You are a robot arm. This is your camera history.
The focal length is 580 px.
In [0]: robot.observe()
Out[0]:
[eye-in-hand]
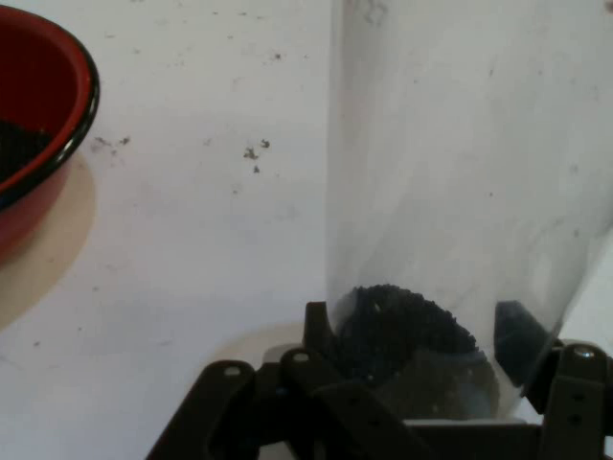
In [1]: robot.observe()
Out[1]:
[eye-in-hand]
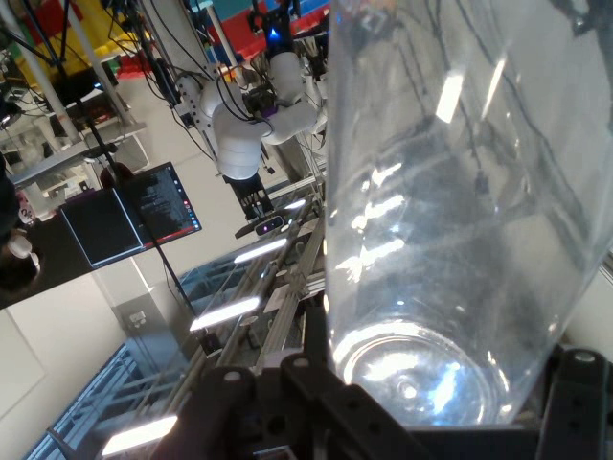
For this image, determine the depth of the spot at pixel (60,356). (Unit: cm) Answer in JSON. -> {"result_cm": 483.7}
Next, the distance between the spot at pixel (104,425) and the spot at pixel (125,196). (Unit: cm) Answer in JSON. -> {"result_cm": 347.3}
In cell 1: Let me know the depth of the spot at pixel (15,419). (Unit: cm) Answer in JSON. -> {"result_cm": 402.1}
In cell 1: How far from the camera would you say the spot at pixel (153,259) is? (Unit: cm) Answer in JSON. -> {"result_cm": 584.8}
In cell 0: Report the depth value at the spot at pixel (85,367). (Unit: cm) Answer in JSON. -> {"result_cm": 20.5}
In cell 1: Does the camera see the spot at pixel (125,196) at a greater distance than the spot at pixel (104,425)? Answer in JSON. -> {"result": false}
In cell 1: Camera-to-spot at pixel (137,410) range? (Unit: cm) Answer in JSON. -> {"result_cm": 540.4}
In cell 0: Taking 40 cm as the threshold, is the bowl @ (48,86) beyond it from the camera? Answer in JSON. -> {"result": false}
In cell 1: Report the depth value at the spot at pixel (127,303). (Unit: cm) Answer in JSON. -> {"result_cm": 603.8}
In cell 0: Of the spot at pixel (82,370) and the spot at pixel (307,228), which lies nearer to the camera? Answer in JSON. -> {"result": "spot at pixel (82,370)"}
